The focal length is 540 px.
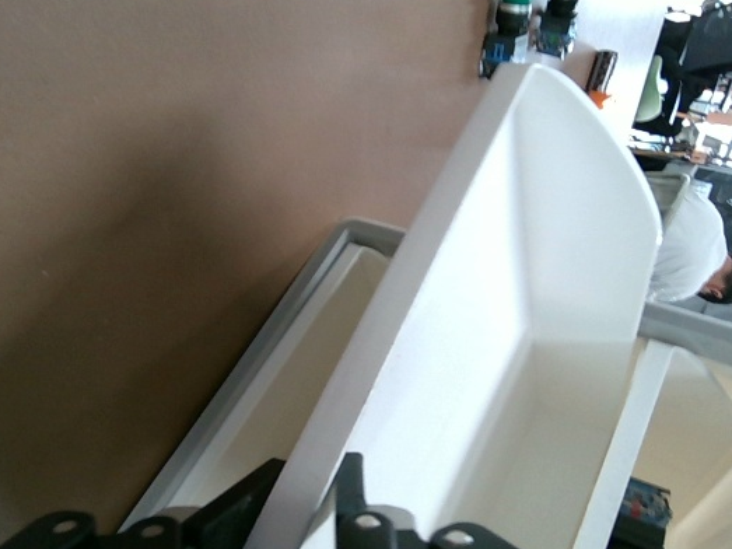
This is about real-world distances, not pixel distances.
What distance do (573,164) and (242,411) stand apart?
0.749ft

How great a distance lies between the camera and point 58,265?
0.733 ft

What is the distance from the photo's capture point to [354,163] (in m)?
0.381

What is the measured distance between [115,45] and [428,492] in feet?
0.816

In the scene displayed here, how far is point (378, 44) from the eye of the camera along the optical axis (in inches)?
14.16

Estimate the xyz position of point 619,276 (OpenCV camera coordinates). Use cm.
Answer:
(12.7, 0.1, 27.7)

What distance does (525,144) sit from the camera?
0.229 meters

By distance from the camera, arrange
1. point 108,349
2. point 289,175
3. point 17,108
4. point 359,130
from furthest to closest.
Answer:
point 359,130 > point 289,175 > point 108,349 > point 17,108

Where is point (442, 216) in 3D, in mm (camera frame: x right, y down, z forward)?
(24, -18, 169)

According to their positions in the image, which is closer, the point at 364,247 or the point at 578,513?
the point at 578,513

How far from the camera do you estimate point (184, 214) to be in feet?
0.890

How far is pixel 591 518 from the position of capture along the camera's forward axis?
0.815 feet

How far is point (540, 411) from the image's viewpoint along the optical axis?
1.060 ft

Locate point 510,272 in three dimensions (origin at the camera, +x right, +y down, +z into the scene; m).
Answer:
(0.073, -0.001, 0.278)

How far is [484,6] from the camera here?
18.49 inches

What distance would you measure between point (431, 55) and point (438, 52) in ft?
0.041

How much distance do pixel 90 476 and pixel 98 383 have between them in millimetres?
55

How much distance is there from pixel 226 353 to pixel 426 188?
0.244 metres

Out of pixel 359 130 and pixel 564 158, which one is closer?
pixel 564 158

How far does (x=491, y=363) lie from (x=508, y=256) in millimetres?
62

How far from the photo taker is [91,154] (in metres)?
0.220

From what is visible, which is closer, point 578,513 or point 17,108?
point 17,108

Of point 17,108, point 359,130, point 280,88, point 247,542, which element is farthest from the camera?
point 359,130
